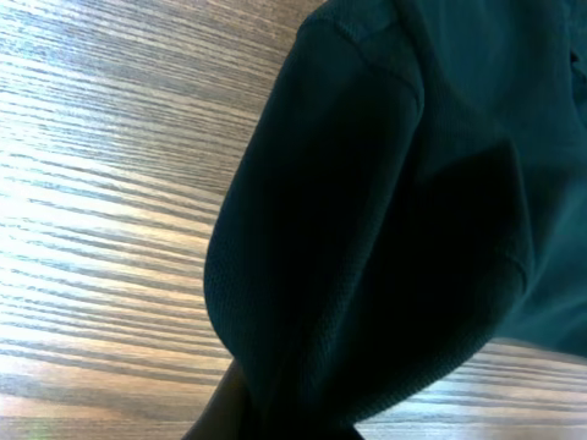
the spot at (445, 142) vs the spot at (215, 94), which is further away
Tell me briefly.
The spot at (445, 142) is the more distant one.
what's the real distance the spot at (546, 160) to the spot at (33, 111)
(in m) A rough figure will do. Tell me briefly.
Around 0.24 m.
From the camera, how far is the spot at (33, 111)? (in m) A rough figure will do. Tell me briefly.
Approximately 0.14 m.
